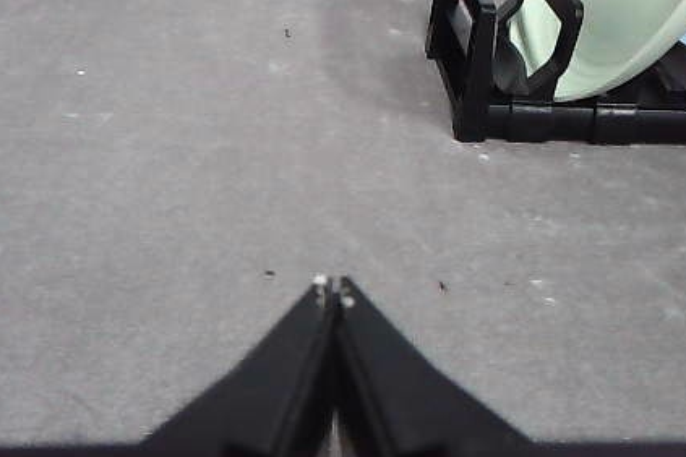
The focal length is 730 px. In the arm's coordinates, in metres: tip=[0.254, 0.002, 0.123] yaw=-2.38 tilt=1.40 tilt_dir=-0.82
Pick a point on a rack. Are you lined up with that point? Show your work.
Rack: at (675, 102)
Spot straight below the gripper: below the picture
Error right in the picture ≈ 0.209 m
Error up in the picture ≈ 0.291 m
Picture right, in the arm's axes = (cos(yaw), sin(yaw)) = (cos(-2.38), sin(-2.38)) = (-0.724, -0.690)
Picture up, in the arm's axes = (-sin(yaw), cos(yaw)) = (0.690, -0.724)
Move = error right * picture right + error up * picture up = 0.209 * (-0.724, -0.690) + 0.291 * (0.690, -0.724) = (0.049, -0.355) m
New position = tip + move = (0.254, 0.002) + (0.049, -0.355) = (0.303, -0.353) m
Distance to move = sqrt(0.049^2 + (-0.355)^2) = 0.358 m
Lined up (within 0.02 m)? 0.358 >= 0.02, so no
